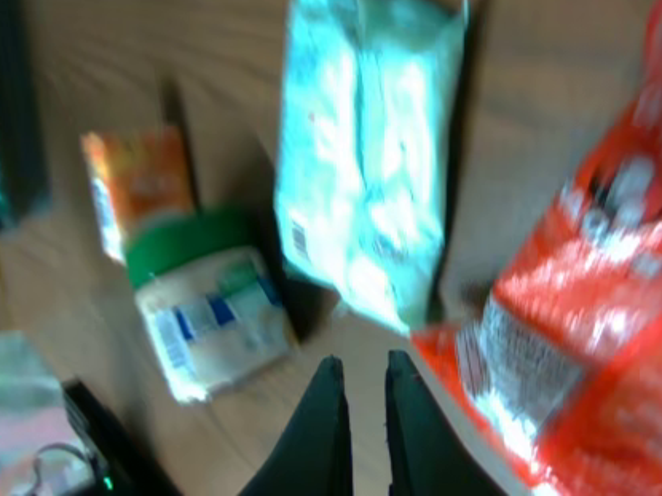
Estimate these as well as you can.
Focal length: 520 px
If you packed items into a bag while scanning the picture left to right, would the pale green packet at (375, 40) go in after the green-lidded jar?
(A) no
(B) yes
B
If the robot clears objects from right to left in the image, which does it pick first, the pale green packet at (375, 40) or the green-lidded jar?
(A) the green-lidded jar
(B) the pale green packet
B
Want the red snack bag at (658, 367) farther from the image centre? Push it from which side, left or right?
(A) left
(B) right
A
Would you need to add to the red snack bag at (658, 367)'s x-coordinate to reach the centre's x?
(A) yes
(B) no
B
